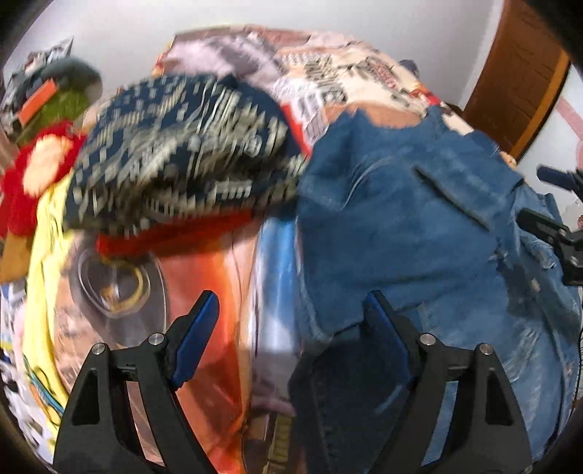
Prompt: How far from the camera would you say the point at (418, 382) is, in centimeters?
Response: approximately 4.8 cm

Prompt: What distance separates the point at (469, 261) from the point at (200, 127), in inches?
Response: approximately 9.6 in

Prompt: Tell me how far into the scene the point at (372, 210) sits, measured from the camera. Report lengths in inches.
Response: approximately 5.6 in

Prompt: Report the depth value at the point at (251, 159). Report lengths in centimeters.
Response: approximately 15.4 cm

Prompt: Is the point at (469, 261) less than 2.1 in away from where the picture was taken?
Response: no

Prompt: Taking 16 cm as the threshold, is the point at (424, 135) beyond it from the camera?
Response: yes

